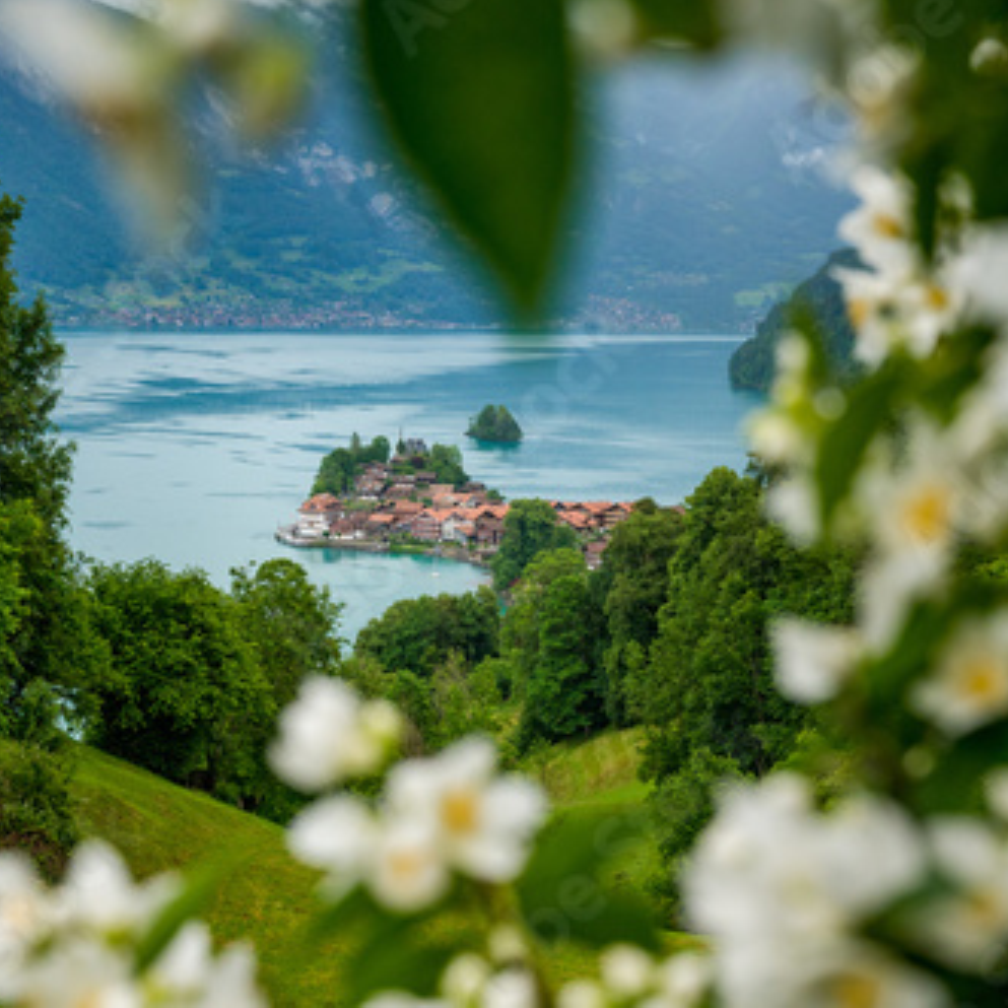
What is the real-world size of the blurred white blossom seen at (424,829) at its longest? roughly 48 millimetres
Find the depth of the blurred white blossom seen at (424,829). roughly 301 millimetres
